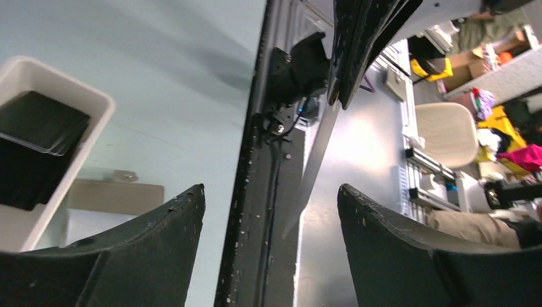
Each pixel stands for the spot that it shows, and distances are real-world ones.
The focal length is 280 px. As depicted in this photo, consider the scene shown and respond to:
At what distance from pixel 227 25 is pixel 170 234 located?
511mm

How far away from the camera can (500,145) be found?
10.450ft

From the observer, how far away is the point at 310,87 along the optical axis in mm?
456

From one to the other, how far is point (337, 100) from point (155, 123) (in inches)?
12.59

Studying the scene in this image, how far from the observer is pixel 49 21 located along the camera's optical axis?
350mm

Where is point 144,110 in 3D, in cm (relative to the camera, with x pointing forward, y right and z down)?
(39.2, -18.4, -6.2)

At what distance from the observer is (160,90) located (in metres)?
0.41

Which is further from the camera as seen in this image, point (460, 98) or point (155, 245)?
point (460, 98)

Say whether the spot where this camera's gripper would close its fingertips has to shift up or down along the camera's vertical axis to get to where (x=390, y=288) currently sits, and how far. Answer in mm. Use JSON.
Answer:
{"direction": "down", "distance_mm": 21}

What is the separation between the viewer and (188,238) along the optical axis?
119 mm

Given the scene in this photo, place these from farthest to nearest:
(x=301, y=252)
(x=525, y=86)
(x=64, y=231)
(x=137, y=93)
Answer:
1. (x=525, y=86)
2. (x=301, y=252)
3. (x=137, y=93)
4. (x=64, y=231)

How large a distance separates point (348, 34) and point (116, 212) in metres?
0.33

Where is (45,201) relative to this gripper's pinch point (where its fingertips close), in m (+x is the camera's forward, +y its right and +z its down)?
(0.131, -0.232, 0.030)

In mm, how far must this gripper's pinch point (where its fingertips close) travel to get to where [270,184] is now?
335

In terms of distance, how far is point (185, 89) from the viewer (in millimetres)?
439

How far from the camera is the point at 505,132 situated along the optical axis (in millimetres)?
3313

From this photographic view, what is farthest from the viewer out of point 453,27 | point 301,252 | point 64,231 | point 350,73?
point 453,27

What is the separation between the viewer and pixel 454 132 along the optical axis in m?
1.30

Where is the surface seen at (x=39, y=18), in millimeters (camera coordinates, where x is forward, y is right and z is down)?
(345, -295, -171)

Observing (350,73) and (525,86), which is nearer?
(350,73)

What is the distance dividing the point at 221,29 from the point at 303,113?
226mm

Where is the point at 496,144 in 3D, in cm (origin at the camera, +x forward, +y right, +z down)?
(315.3, 258.6, -11.3)

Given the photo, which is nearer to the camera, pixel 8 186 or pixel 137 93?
pixel 8 186

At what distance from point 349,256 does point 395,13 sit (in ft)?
0.40

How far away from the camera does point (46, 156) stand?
284 mm

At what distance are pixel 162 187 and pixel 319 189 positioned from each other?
308mm

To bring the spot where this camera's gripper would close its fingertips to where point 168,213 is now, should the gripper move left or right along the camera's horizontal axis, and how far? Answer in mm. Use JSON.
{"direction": "left", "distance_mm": 36}
